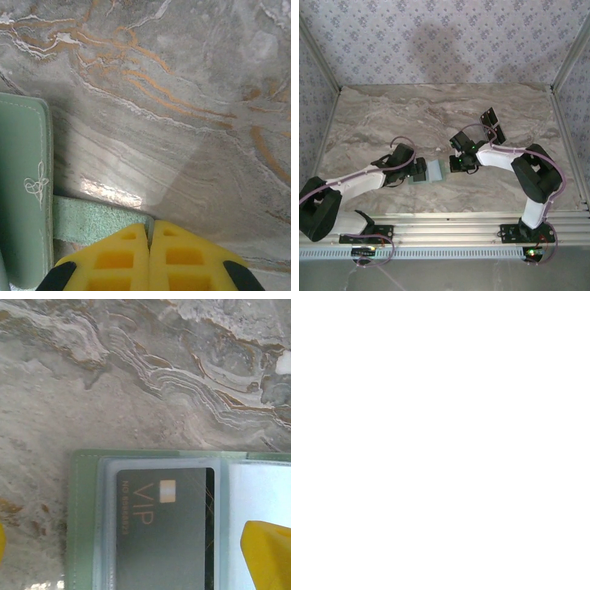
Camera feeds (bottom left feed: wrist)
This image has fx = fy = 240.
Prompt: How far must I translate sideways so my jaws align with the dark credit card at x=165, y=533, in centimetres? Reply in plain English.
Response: I need to move sideways to line up with the dark credit card at x=165, y=533, and the move is 2.1 cm right.

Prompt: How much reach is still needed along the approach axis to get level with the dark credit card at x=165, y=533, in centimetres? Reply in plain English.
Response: The remaining forward travel before the fingers are even with the dark credit card at x=165, y=533 is 1.9 cm.

